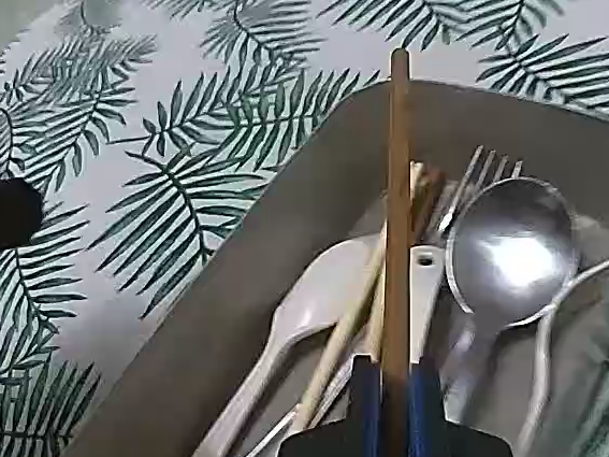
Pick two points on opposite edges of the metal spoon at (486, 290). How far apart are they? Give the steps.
Physical size ≈ 3.5 cm
Opposite edges: (446, 259), (528, 323)
Apparent size = √((528 - 446)² + (323 - 259)²) = 104 px
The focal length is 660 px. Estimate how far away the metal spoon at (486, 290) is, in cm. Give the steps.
Depth = focal length · physical size / apparent size = 660 · 3.5 / 104 = 22.2 cm
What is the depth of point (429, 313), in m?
0.228
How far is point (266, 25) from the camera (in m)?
0.416
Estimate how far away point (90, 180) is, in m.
0.356
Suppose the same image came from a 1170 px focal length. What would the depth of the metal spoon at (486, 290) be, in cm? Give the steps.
Depth = focal length · physical size / apparent size = 1170 · 3.5 / 104 = 39.4 cm
